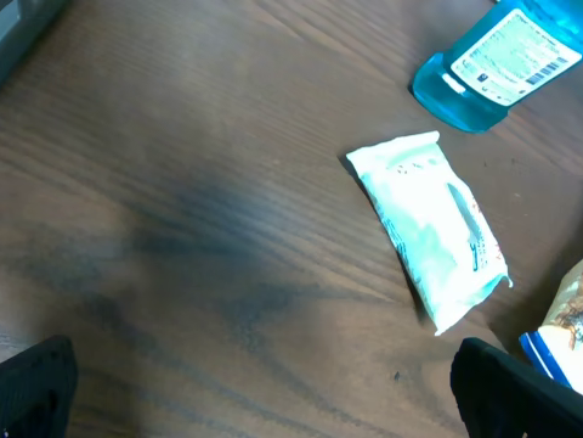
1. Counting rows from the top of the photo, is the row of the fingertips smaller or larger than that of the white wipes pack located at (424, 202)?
larger
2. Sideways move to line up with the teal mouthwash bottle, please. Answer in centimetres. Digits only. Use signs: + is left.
-17.7
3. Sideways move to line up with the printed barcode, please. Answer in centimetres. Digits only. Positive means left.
-19.6
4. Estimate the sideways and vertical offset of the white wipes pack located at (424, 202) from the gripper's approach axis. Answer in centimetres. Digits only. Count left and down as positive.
(-10.1, 2.4)
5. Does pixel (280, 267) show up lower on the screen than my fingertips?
no
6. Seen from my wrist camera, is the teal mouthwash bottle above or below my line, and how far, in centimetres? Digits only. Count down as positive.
-6.7
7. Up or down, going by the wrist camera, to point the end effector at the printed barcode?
up
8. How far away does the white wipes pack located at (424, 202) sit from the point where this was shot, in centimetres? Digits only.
24.1
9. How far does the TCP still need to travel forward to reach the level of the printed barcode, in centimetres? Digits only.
21.0
